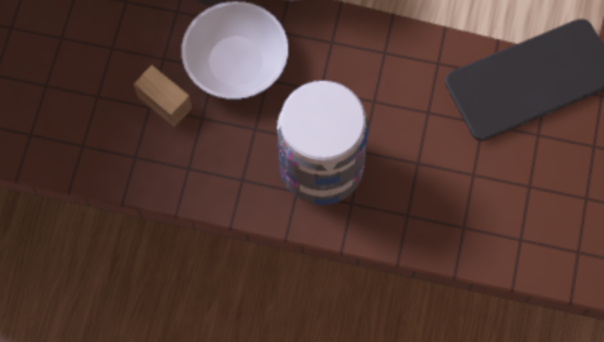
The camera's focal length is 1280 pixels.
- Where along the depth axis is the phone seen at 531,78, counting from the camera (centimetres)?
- 118.5 cm
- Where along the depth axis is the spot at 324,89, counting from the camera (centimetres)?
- 106.3 cm
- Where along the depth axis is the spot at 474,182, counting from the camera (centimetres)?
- 116.1 cm
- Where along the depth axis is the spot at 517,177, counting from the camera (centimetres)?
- 116.3 cm
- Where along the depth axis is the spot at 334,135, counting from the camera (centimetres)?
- 104.9 cm
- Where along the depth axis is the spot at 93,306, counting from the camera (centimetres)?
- 180.2 cm
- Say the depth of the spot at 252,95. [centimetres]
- 115.7 cm
